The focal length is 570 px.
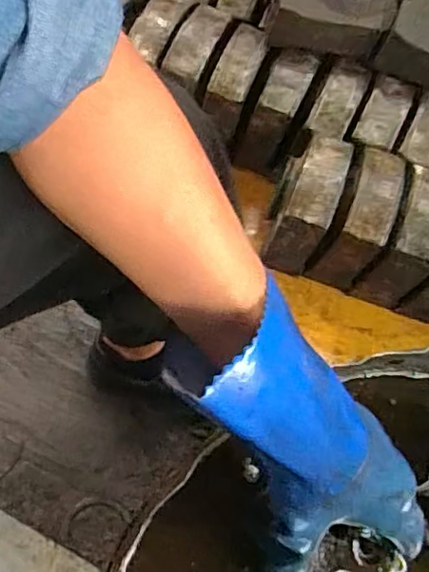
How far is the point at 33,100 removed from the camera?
0.262m

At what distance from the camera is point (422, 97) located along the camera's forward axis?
0.937 meters

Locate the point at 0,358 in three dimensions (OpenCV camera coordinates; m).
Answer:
(-0.323, 0.109, 0.826)

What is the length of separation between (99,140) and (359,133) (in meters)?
0.689

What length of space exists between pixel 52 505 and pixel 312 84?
73.4cm

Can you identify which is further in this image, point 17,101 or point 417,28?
point 417,28

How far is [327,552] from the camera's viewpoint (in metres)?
0.404

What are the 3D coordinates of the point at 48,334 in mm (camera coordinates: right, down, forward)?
(-256, 75, 849)

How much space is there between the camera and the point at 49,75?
0.258 metres

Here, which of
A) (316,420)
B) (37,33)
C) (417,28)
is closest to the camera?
(37,33)

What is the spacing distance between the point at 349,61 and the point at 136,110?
74.0 cm

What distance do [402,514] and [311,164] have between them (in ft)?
1.875

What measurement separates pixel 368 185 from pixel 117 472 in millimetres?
540

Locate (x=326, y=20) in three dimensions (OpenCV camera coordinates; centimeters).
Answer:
(16.4, -40.3, 90.5)

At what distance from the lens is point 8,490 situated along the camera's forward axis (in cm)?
74.2

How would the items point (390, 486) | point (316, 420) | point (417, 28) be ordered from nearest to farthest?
point (316, 420), point (390, 486), point (417, 28)

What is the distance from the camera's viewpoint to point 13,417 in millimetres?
790

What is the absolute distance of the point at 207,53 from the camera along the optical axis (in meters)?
0.912

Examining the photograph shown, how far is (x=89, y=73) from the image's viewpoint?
10.53 inches

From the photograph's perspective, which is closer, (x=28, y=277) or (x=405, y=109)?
(x=28, y=277)

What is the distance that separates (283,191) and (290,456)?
591 millimetres

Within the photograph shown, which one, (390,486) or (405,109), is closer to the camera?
(390,486)

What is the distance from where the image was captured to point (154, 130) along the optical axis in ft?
1.004
